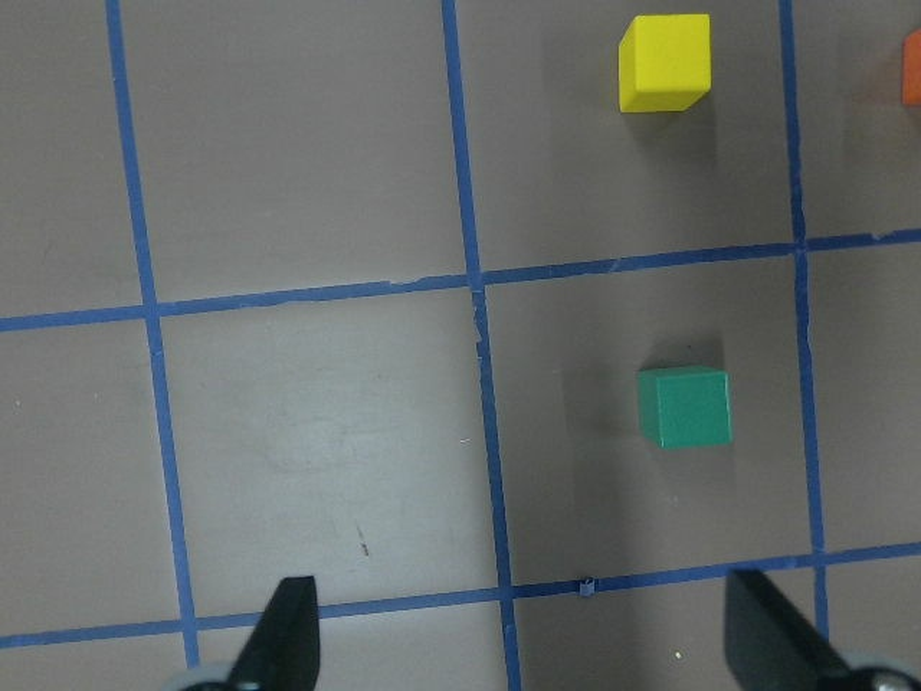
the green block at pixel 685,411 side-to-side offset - Right by 13.4 cm.
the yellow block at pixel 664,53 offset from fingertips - Right by 11.4 cm, then up by 21.6 cm, then forward by 29.9 cm.
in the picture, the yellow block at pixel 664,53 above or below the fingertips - Above.
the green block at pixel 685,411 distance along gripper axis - 28.8 cm.
